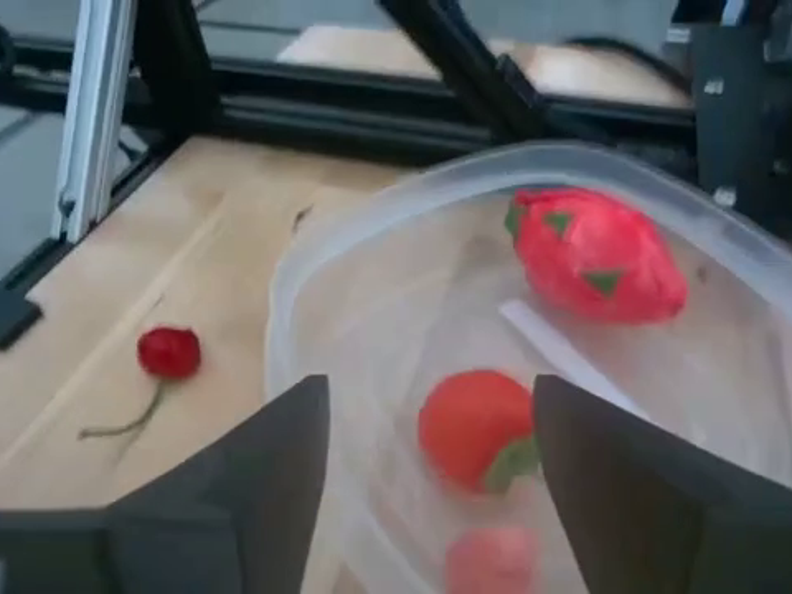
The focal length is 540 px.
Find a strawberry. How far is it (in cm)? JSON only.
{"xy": [594, 254], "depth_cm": 19.7}
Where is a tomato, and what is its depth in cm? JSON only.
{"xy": [474, 423], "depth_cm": 16.6}
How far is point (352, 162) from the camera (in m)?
0.33
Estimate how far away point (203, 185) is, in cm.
32.2
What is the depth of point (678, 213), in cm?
22.9
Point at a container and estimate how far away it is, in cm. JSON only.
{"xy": [789, 332], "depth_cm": 22.5}
